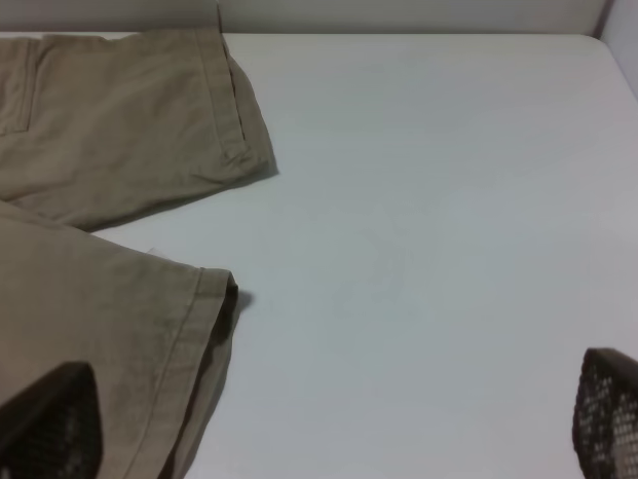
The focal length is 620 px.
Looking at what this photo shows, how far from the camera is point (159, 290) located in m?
0.426

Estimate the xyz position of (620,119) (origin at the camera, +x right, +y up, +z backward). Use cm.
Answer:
(28.4, 11.3, -59.6)

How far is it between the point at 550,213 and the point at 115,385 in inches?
14.08

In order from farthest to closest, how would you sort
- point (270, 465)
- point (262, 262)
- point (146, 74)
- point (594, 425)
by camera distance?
point (146, 74) → point (262, 262) → point (270, 465) → point (594, 425)

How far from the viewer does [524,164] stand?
0.552 m

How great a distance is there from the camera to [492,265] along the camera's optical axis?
1.574 feet

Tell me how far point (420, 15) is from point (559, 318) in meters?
0.376

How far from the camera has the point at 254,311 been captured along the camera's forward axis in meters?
0.448

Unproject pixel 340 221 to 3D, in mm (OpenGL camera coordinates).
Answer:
(17, 15, -505)

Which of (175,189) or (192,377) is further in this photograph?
(175,189)

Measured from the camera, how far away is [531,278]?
47.3 centimetres

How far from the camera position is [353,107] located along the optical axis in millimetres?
600

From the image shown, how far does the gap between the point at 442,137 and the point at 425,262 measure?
0.489 feet

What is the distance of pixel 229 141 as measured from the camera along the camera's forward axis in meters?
0.536

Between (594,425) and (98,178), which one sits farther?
(98,178)

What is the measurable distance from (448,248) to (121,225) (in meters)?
0.256

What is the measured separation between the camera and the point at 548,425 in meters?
0.399

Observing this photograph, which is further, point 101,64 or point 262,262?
point 101,64

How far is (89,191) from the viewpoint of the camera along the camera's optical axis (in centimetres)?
50.2

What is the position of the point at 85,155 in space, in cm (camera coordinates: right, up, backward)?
(-19.6, 7.0, -52.9)

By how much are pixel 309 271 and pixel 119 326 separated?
0.460ft

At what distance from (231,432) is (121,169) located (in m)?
0.245

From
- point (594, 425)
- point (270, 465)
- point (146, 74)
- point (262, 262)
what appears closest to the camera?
point (594, 425)
